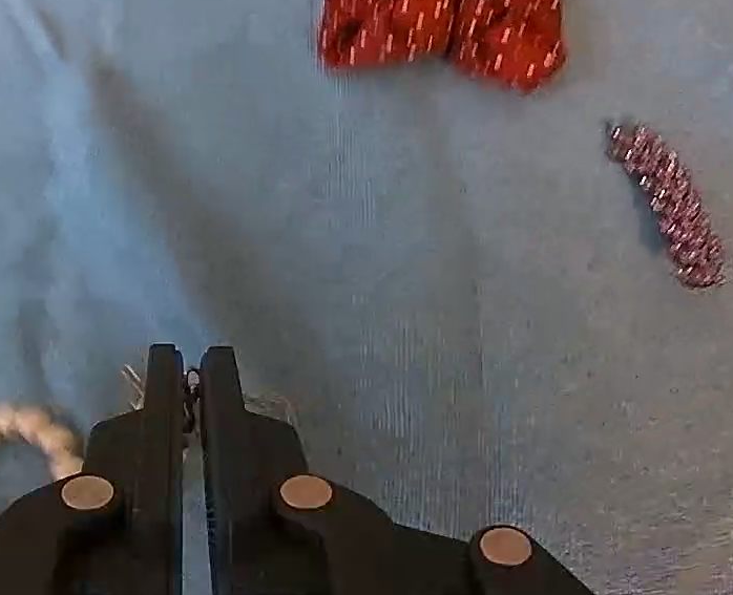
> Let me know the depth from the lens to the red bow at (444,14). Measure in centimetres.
19.7 cm
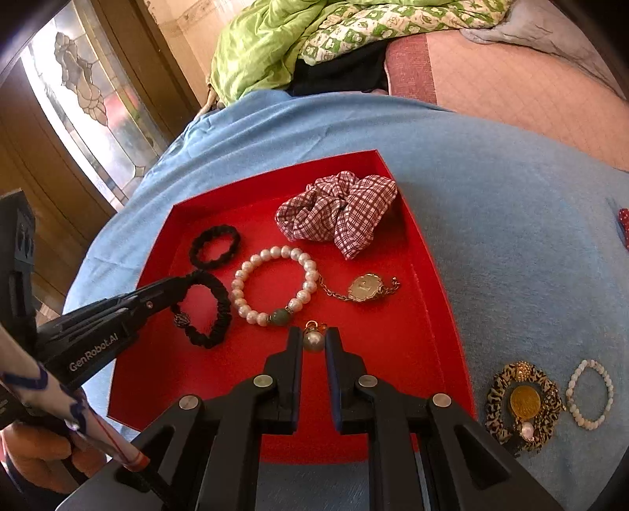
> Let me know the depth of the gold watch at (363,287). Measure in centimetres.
15.9 cm
